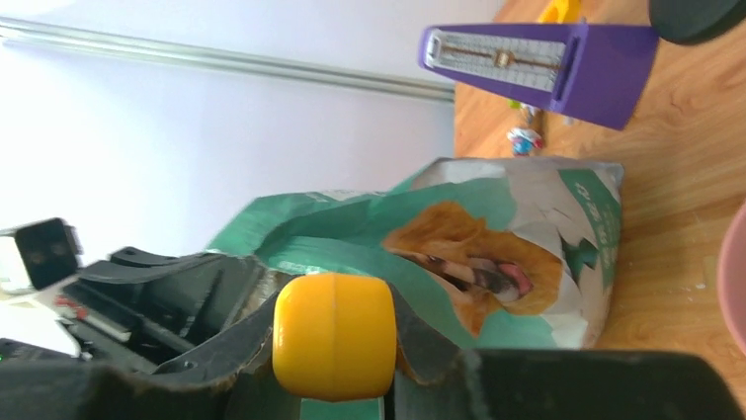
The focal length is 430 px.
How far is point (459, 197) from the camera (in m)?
0.298
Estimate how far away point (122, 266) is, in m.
0.277
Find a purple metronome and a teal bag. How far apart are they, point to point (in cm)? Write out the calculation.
Purple metronome: pixel (571, 68), depth ≈ 39.7 cm
Teal bag: pixel (490, 234), depth ≈ 30.2 cm
Gap across the image ≈ 19.0 cm
Depth gap = 39.7 - 30.2 = 9.5 cm
Total distance = √(gap across the image² + depth gap²) = √(19.0² + 9.5²) = 21.2 cm
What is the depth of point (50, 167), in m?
0.808
